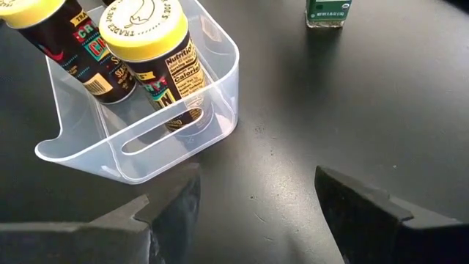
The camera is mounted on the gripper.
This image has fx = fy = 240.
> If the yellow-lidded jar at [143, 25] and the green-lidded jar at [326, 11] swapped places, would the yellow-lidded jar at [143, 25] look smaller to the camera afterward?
yes
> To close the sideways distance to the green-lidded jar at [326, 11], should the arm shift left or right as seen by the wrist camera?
right
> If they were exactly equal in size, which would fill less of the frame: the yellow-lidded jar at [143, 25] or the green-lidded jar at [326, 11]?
the green-lidded jar
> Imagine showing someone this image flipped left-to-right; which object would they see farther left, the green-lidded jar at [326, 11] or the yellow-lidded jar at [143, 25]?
the green-lidded jar
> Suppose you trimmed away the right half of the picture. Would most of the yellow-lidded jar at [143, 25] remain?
yes
